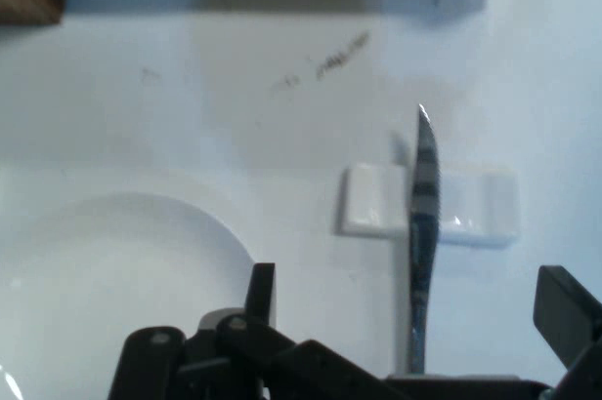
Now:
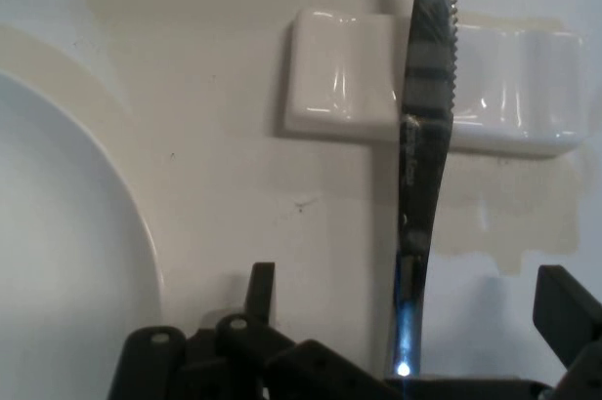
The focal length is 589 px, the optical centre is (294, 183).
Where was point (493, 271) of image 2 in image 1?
[471, 317]
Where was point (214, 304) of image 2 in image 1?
[302, 337]
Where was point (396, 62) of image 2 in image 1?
[406, 192]
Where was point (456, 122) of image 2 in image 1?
[444, 225]
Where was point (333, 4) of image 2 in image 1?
[369, 156]
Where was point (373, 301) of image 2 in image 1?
[398, 336]
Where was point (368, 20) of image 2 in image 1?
[390, 168]
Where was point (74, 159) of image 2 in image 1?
[223, 250]
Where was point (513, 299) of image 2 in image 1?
[485, 334]
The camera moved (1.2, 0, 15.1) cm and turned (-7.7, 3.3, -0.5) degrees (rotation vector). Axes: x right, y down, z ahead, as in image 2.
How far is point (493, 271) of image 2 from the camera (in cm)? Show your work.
In image 1: (471, 317)
Lens distortion: small
Corrected for the turn = (471, 317) rotated by (7.7, -3.3, 0.5) degrees = (430, 236)
Parallax in x = 430 − 493 = -63 px
Pixels from centre = 430 − 294 = 136 px
Depth = (focal length × move right − pixels from centre × move ahead) / parallax = (589 × 1.2 − 136 × 15.1) / (-63) = (706.8 − 2053.6) / (-63) = -1346.8 / (-63) = 21.4 cm
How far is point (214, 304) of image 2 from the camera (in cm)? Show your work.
In image 1: (302, 337)
Lens distortion: small
Corrected for the turn = (302, 337) rotated by (7.7, -3.3, 0.5) degrees = (267, 255)
Parallax in x = 267 − 214 = 53 px
Pixels from centre = 267 − 294 = -27 px
Depth = (focal length × move right − pixels from centre × move ahead) / parallax = (589 × 1.2 − (-27) × 15.1) / 53 = (706.8 − (-407.7)) / 53 = 1114.5 / 53 = 21.0 cm
